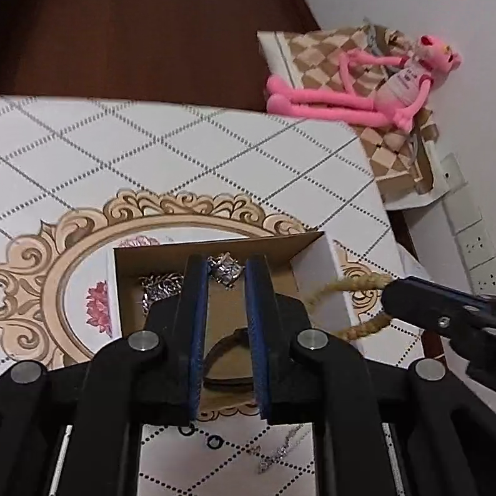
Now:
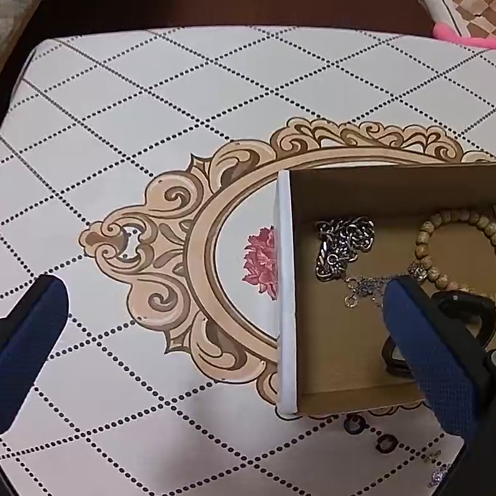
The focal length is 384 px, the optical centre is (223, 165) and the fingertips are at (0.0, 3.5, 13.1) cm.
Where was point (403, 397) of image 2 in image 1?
[222, 405]
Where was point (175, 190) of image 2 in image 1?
[30, 251]
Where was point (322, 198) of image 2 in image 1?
[141, 261]
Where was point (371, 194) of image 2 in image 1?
[180, 257]
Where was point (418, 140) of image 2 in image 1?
[225, 207]
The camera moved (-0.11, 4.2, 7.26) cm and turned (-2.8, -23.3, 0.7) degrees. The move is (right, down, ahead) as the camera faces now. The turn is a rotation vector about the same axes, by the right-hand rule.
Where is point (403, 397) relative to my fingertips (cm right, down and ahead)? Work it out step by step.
Match in image 1: (222, 405)
Lens distortion: too large to triangulate
Estimated depth ≈ 14.9 cm
Right of the camera ≈ 8.9 cm
Down from the camera ≈ 11.5 cm
From the fingertips = (right, down, depth) - fingertips = (8.9, 11.5, 14.9) - (0.0, 3.5, 13.1) = (8.9, 8.0, 1.8) cm
Would closing now pinch that exact spot? no
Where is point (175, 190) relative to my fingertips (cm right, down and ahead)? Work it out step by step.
Match in image 1: (30, 251)
Lens distortion: too large to triangulate
Estimated depth ≈ 27.1 cm
Right of the camera = (x - centre x) * depth / focal length = (175 - 223) * 27.1 / 384 = -3.4 cm
Down from the camera = (y - centre y) * depth / focal length = (190 - 165) * 27.1 / 384 = 1.8 cm
From the fingertips = (right, down, depth) - fingertips = (-3.4, 1.8, 27.1) - (0.0, 3.5, 13.1) = (-3.4, -1.7, 14.0) cm
Would closing now pinch that exact spot? no
